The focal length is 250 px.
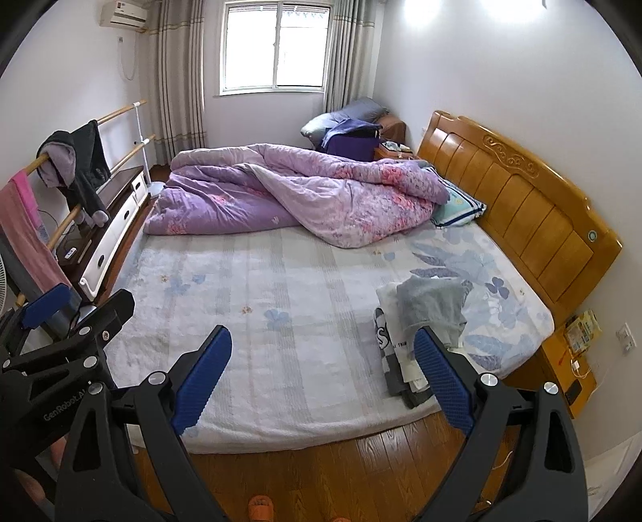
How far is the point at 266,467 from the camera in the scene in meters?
0.788

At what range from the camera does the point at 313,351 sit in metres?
0.751

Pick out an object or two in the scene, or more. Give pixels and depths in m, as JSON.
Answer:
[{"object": "bed", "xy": [281, 321], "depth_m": 0.822}, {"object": "bunched purple quilt", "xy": [289, 193], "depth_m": 1.161}, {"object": "grey garment", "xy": [431, 307], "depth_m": 0.651}, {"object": "wooden headboard", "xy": [522, 201], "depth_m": 1.059}]

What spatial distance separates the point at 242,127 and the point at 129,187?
1690mm

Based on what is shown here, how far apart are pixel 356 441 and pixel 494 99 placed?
2228 millimetres

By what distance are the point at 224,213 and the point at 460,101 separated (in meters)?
1.930

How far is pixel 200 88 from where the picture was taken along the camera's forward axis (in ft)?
7.346

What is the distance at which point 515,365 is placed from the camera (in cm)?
74.5

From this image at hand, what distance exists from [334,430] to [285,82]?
3522 mm

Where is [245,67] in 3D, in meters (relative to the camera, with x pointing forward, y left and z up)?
(2.352, 1.007, 2.511)

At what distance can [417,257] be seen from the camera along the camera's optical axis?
113.0 centimetres

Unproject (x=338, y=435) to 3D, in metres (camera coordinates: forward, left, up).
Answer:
(0.593, -0.044, -0.505)

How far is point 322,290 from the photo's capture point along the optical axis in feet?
3.085

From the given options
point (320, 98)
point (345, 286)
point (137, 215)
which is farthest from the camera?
point (320, 98)

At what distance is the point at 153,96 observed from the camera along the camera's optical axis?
208.0cm

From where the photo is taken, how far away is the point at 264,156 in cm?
152.8

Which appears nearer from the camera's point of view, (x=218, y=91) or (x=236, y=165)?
(x=236, y=165)

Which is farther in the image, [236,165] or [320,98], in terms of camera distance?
[320,98]
